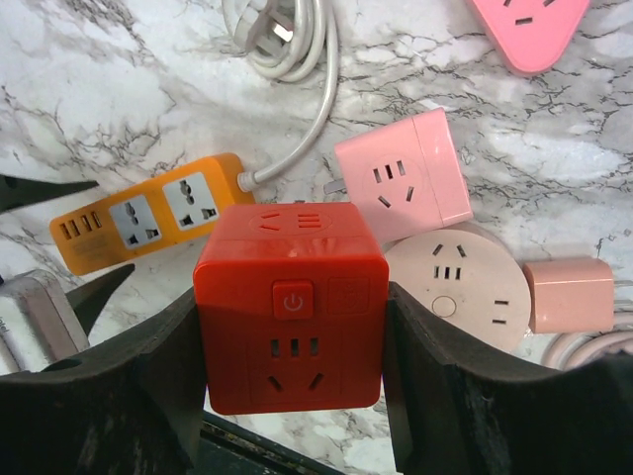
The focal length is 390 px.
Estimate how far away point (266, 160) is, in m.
0.278
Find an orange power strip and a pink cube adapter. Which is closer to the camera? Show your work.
Orange power strip: at (172, 208), depth ~ 27.0 cm
Pink cube adapter: at (406, 183), depth ~ 20.1 cm
Compare the depths: 20.1 < 27.0
Closer to the camera: pink cube adapter
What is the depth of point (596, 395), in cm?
3.9
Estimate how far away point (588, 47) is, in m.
0.217
